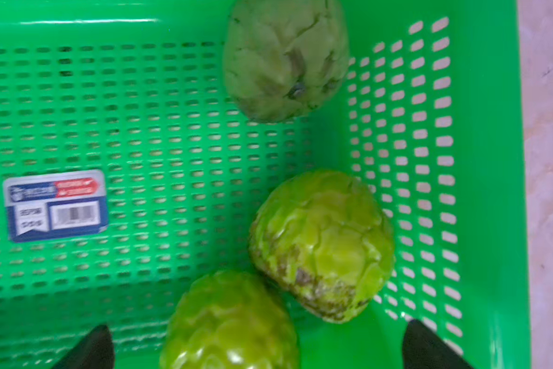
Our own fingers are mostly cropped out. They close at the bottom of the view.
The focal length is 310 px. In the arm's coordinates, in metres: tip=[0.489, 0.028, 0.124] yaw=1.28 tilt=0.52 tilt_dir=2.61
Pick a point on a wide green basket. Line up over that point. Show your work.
Wide green basket: pixel (499, 134)
Going straight down, the gripper lands at: (239, 290)
Offset right in the image ≈ 0.091 m
Offset up in the image ≈ 0.064 m
Image right, in the arm's axes = (cos(yaw), sin(yaw)) = (cos(1.28), sin(1.28)) = (0.287, 0.958)
Image up, in the arm's axes = (-sin(yaw), cos(yaw)) = (-0.958, 0.287)
Move = offset right × image right + offset up × image up = 0.091 × (0.287, 0.958) + 0.064 × (-0.958, 0.287) = (-0.035, 0.106) m
Goal = tip + move = (0.489, 0.028) + (-0.035, 0.106) = (0.454, 0.134) m
Length of the move = √((-0.035)² + 0.106²) = 0.112 m
Lined up before the move (within 0.02 m)? 0.112 ≥ 0.02, so no
